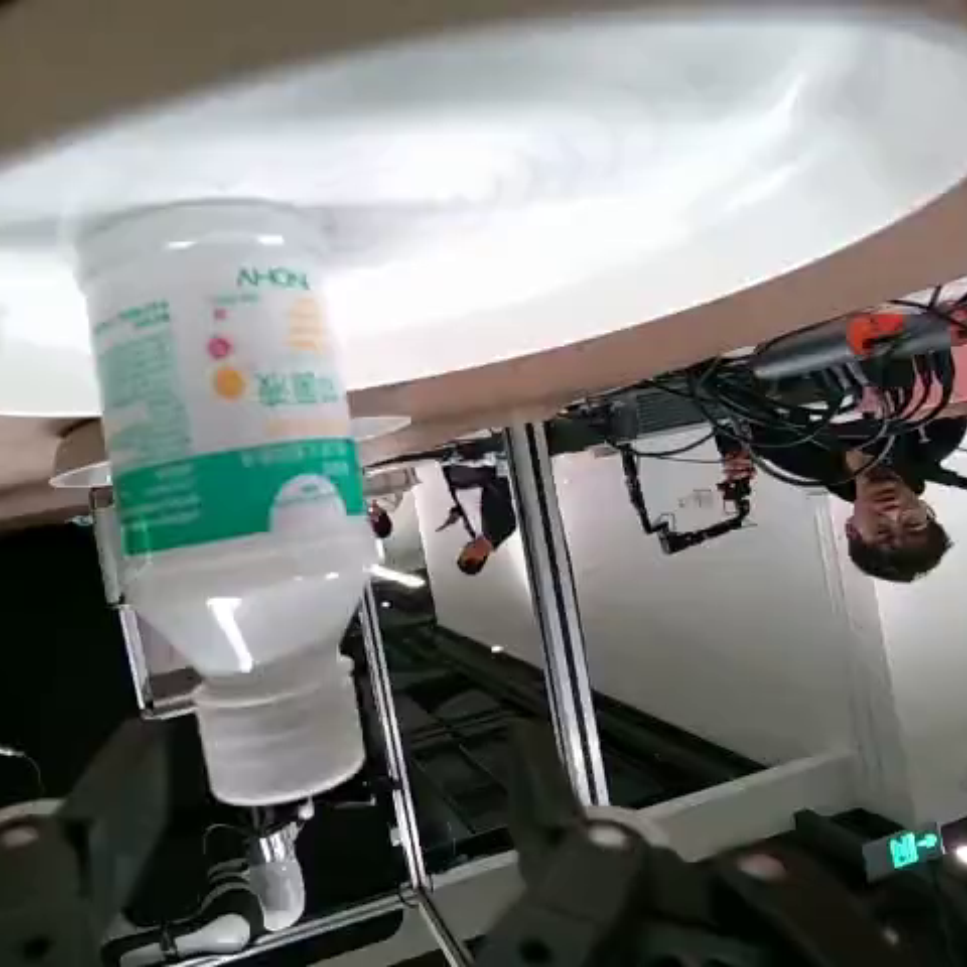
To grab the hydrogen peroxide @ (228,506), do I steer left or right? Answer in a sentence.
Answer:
The lateral correction needed for the hydrogen peroxide @ (228,506) is to the left.
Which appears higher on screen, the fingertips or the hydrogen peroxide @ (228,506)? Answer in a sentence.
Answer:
In the picture, the hydrogen peroxide @ (228,506) appears higher than the fingertips.
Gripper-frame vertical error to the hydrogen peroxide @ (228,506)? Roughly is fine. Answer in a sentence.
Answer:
The up/down move of the end effector in its own frame that lines it up with the hydrogen peroxide @ (228,506) is 52 mm up.
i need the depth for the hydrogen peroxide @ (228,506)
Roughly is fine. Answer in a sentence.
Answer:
In this image, the depth of the hydrogen peroxide @ (228,506) is roughly 130 mm.
